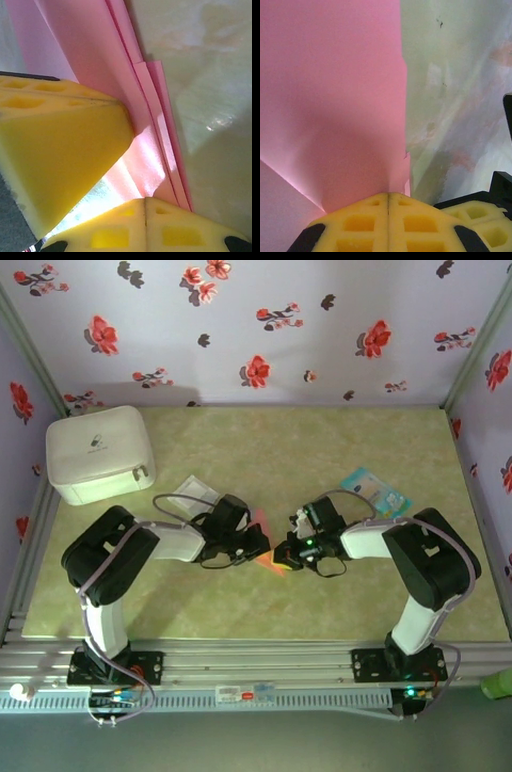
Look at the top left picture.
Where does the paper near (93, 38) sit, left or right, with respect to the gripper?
left

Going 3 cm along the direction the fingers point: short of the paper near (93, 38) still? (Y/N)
N

